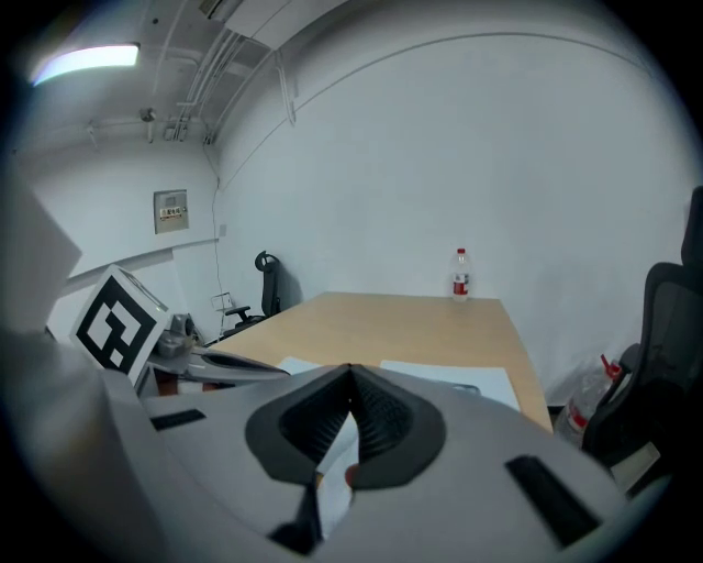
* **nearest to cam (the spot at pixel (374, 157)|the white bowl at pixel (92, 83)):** No white bowl in view.
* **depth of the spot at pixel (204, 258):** 174.2 cm.
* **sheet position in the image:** (456, 381)
